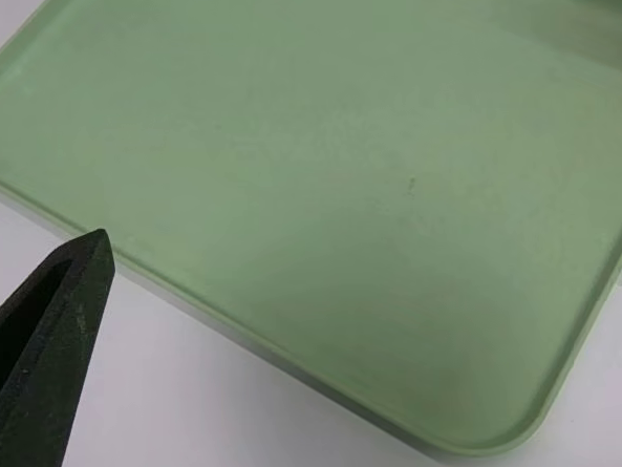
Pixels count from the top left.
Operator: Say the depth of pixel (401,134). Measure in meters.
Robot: Approximately 0.372 m.
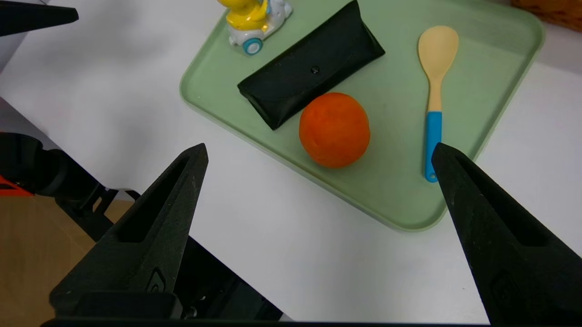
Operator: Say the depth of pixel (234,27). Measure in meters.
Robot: Approximately 0.379 m.
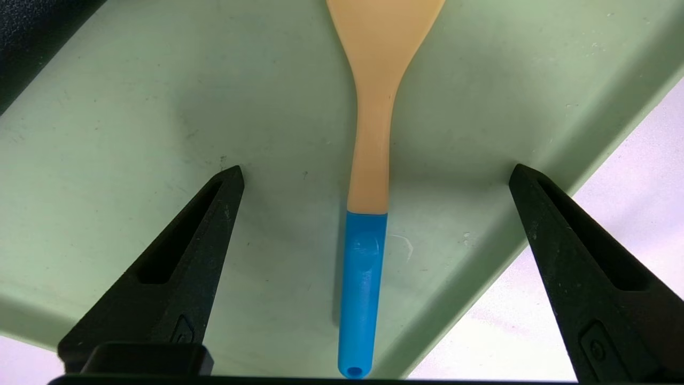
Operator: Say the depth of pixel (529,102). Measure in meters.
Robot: Approximately 0.106 m.
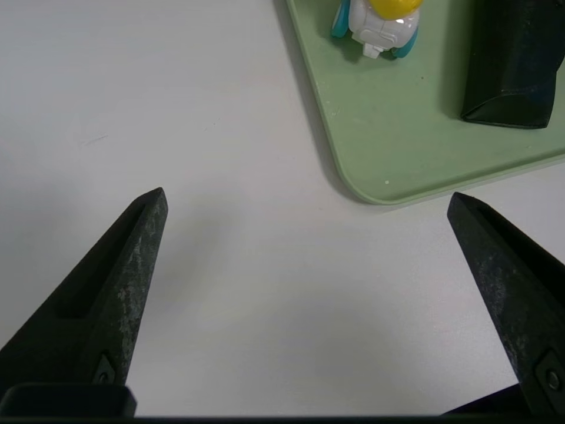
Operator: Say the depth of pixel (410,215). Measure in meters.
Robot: Approximately 0.268 m.
